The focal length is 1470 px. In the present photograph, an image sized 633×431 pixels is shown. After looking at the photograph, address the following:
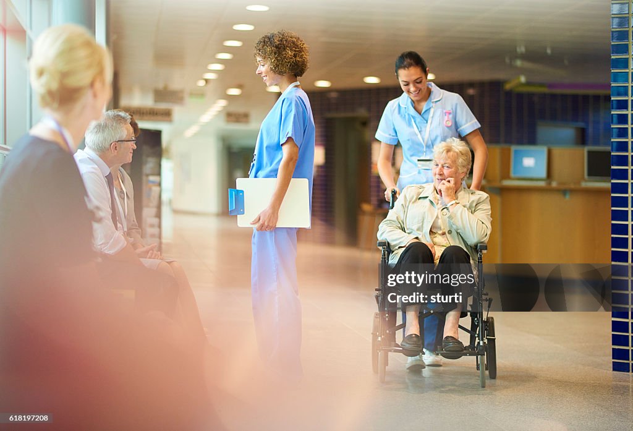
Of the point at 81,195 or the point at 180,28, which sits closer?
the point at 81,195

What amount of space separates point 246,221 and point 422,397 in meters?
1.09

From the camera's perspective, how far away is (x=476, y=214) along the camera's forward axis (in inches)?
273

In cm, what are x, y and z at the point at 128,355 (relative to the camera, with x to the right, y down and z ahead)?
(-40, 30, 316)

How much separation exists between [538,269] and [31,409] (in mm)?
12383

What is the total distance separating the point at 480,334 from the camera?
6.62 m

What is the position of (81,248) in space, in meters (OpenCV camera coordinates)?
(-0.51, 0.07, 3.23)

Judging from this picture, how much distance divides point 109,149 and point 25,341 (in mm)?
2242

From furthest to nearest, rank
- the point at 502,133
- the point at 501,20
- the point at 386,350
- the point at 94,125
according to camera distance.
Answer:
the point at 502,133 → the point at 501,20 → the point at 386,350 → the point at 94,125

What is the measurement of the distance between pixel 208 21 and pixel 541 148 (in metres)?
3.70

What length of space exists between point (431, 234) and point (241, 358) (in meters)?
1.15

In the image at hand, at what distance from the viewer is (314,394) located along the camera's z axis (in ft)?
20.5

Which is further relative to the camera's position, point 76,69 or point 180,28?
point 180,28

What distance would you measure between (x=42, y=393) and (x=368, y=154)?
25.1 m

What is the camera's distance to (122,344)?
3.16 meters

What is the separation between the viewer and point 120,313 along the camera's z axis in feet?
10.4

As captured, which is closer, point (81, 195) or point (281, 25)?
point (81, 195)

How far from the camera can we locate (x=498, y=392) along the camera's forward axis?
648 centimetres

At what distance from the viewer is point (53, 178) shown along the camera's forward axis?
3.14 metres

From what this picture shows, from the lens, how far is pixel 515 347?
8.69m

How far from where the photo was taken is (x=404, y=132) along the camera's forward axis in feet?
25.0

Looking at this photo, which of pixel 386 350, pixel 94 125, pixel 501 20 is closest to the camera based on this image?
pixel 94 125

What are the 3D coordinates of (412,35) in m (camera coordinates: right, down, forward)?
(1.04, -1.96, 16.08)
